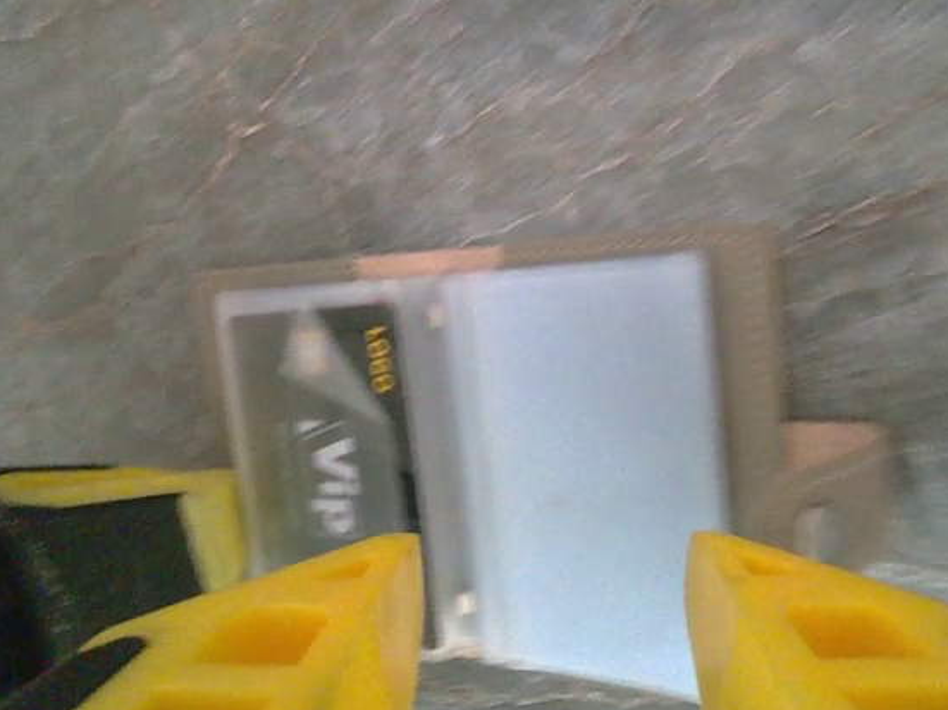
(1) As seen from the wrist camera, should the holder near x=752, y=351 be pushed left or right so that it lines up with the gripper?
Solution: left
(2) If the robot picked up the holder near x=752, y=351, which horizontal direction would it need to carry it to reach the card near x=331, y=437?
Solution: left
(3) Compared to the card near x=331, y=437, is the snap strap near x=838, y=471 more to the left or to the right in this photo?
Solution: right
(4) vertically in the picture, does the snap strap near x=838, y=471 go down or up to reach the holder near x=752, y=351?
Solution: up
